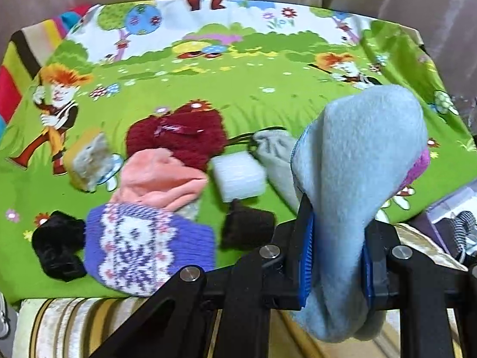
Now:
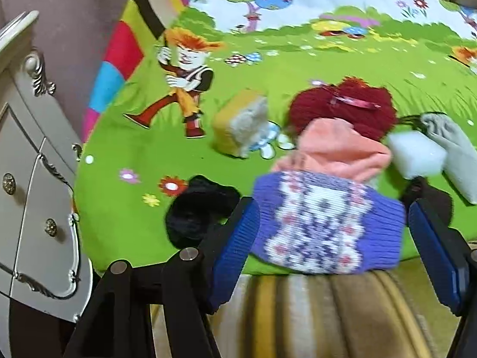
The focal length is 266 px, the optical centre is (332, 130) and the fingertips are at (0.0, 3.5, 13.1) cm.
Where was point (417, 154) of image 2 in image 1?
[228, 178]
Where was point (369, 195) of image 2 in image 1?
[174, 223]
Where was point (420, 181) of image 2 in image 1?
[234, 204]
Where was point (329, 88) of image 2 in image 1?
[158, 118]
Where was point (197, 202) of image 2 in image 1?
[51, 235]
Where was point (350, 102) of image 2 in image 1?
[174, 130]
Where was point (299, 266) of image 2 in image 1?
[127, 289]
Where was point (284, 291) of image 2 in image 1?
[114, 313]
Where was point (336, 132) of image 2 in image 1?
[152, 163]
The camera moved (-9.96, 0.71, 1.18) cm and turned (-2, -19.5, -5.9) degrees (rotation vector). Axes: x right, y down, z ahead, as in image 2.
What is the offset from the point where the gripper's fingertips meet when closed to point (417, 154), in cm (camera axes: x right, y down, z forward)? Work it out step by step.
Same point in image 1: (228, 178)
Lens distortion: too large to triangulate
Depth by eye ≈ 25.9 cm
Right of the camera ≈ 8.6 cm
Down from the camera ≈ 2.5 cm
Offset = (right, down, depth) − fingertips = (8.6, 2.5, 25.9) − (0.0, 3.5, 13.1) = (8.6, -1.0, 12.8) cm
Between the fingers? no
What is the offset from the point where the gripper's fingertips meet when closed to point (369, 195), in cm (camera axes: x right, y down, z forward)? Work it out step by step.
Same point in image 1: (174, 223)
Lens distortion: too large to triangulate
Depth by eye ≈ 20.9 cm
Right of the camera ≈ 3.0 cm
Down from the camera ≈ 5.3 cm
Offset = (right, down, depth) − fingertips = (3.0, 5.3, 20.9) − (0.0, 3.5, 13.1) = (3.0, 1.8, 7.8) cm
Between the fingers? no
